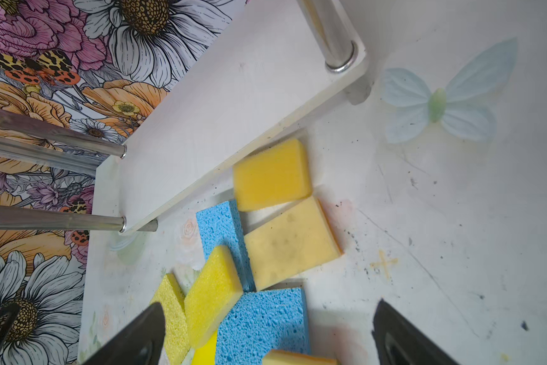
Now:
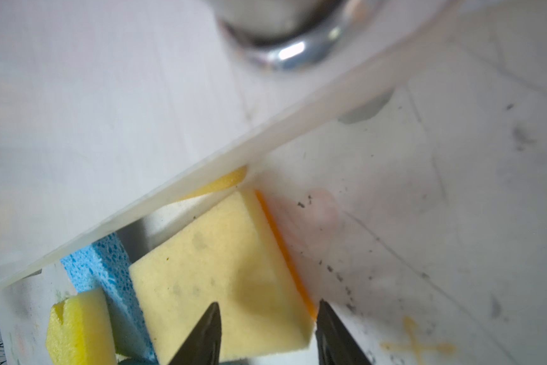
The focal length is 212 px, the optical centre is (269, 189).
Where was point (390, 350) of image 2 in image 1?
[374, 266]
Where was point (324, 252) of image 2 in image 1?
[346, 225]
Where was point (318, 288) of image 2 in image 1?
[343, 241]
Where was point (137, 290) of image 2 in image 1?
[248, 247]
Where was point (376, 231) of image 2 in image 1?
[367, 215]
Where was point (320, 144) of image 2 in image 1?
[346, 181]
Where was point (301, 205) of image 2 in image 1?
[337, 205]
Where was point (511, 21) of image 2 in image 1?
[407, 147]
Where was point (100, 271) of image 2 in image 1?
[231, 235]
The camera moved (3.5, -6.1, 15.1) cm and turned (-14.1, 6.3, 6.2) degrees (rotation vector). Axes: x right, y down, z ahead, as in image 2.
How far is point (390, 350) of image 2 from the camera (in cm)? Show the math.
In image 1: (374, 266)
Lens distortion: small, but non-square pixels can throw off triangulation
Estimated depth ≈ 9.5 cm
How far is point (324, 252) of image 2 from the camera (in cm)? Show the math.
In image 1: (346, 225)
Lens distortion: small
With the camera's turn undone = (346, 225) rotated by (14.1, -6.3, -6.2) degrees = (321, 165)
Disparity in y = 165 - 252 = -87 px
Pixels from centre = 165 - 189 = -24 px
Depth = (focal length * move down - pixels from centre * move ahead) / disparity = (212 * (-6.1) - (-24) * 15.1) / (-87) = (-1293.2 - (-362.4)) / (-87) = -930.8 / (-87) = 10.7 cm
